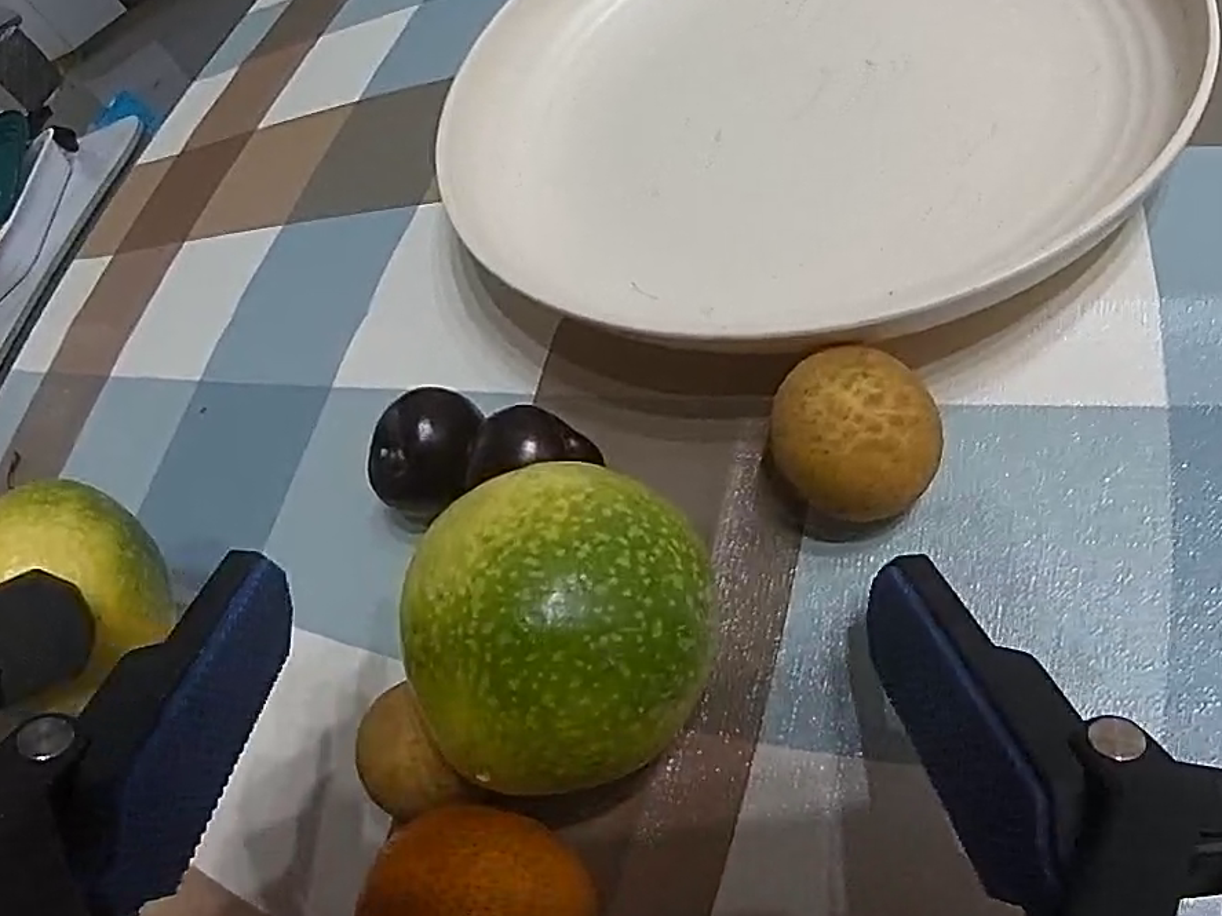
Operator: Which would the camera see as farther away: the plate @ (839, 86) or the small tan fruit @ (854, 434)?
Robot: the plate
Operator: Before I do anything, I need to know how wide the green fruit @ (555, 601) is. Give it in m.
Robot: 0.044 meters
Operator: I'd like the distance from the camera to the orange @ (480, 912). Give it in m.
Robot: 0.094 meters
